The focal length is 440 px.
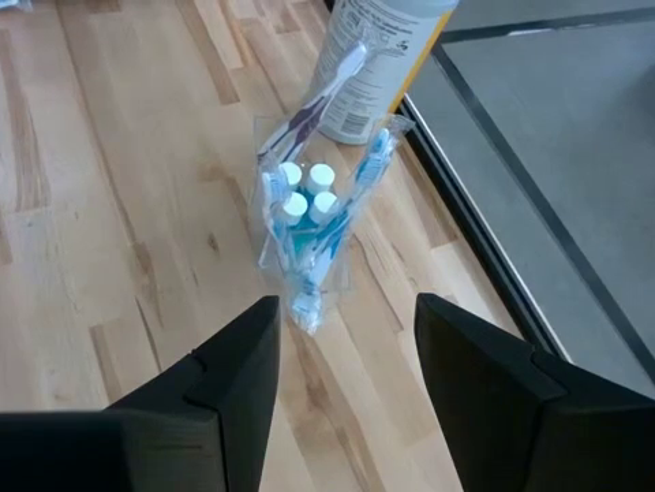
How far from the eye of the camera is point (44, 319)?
370 mm

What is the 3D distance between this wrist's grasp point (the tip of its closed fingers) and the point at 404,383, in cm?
35.0

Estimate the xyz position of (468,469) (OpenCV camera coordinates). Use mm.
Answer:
(27, 43, 85)

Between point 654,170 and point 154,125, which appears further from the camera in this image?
point 654,170

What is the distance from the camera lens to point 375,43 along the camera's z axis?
40.6cm

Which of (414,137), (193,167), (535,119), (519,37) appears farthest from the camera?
(519,37)

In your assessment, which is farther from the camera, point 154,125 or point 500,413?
point 154,125

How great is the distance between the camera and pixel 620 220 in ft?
6.151

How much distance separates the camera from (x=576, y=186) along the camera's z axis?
74.14 inches

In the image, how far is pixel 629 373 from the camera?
61.93 inches

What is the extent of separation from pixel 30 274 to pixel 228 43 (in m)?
0.359

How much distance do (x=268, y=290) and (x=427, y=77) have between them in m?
1.734

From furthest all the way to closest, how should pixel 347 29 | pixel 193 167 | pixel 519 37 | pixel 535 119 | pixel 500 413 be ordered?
pixel 519 37
pixel 535 119
pixel 193 167
pixel 347 29
pixel 500 413

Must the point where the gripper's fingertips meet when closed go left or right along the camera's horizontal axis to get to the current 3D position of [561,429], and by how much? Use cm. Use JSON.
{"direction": "right", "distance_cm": 2.4}

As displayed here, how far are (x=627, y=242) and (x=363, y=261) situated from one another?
1798 millimetres

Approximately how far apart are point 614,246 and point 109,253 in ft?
6.379

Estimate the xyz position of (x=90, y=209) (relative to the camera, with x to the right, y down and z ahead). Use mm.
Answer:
(-229, -35, 420)

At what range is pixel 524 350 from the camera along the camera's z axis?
7.8 cm

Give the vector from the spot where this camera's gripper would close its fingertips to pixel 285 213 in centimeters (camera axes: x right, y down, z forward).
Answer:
(-4.2, -4.5, 26.0)

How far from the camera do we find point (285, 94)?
546mm

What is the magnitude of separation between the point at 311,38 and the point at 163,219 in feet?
1.099

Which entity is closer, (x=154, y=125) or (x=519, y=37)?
(x=154, y=125)

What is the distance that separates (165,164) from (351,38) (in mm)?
226

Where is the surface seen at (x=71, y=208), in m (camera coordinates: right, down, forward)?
(-0.245, -0.036, 0.416)

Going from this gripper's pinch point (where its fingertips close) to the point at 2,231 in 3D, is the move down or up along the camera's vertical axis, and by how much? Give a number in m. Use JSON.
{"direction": "up", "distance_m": 0.031}

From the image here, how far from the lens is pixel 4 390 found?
0.342 metres

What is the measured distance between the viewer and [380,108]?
487mm
